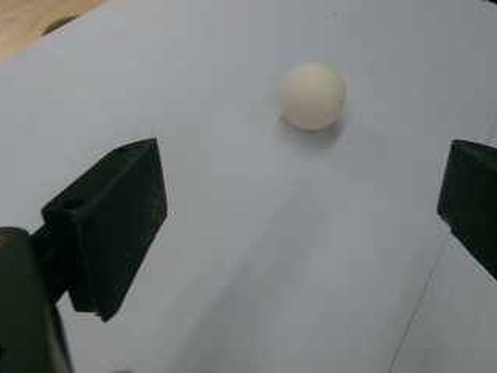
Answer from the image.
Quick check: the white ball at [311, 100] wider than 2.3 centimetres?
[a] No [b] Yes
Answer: [b]
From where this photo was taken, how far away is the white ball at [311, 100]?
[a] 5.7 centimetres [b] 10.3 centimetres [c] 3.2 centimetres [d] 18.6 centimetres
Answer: [d]
